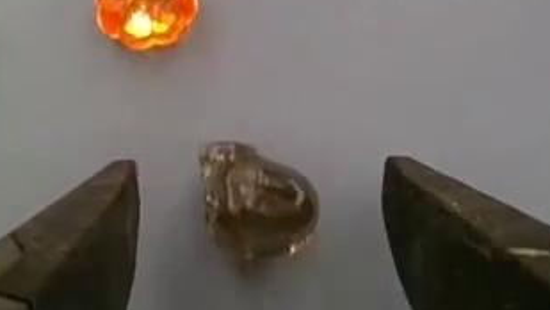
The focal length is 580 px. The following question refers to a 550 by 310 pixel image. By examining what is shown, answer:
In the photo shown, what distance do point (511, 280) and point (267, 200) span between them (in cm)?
4.5

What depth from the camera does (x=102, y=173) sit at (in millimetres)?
96

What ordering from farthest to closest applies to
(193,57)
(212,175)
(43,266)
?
(193,57)
(212,175)
(43,266)

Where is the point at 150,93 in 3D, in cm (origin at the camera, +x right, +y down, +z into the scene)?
(-2.8, -1.4, 12.6)

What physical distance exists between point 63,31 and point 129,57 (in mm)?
18

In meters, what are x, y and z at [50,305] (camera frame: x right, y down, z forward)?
(-0.025, 0.016, 0.062)

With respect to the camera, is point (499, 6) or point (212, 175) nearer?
point (212, 175)

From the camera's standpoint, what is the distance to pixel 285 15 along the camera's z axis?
136mm

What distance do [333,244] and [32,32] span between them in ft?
0.274

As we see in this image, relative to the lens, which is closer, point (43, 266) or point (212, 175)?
point (43, 266)

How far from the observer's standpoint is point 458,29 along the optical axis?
0.138 metres

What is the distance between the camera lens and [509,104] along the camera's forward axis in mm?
132

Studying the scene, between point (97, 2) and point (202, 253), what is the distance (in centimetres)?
6.0

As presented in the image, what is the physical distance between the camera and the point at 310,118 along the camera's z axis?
0.416ft

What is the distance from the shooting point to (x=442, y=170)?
12.5 cm

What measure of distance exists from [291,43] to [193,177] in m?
0.039

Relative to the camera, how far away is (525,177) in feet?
0.412

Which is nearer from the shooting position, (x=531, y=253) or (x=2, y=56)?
(x=531, y=253)

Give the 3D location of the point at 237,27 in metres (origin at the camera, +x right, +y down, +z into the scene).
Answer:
(-0.009, -0.030, 0.134)

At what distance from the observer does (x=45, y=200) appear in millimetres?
116

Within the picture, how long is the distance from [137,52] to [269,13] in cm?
3.3

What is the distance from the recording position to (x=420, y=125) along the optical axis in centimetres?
12.8

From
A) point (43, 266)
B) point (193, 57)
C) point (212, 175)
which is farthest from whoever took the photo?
point (193, 57)
